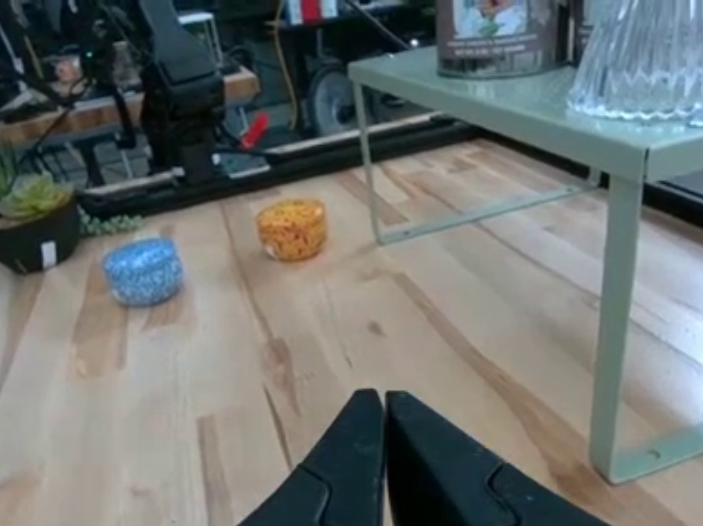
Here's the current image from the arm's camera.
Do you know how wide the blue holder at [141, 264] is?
roughly 5.7 centimetres

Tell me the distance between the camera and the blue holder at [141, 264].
That's 46.9 centimetres.

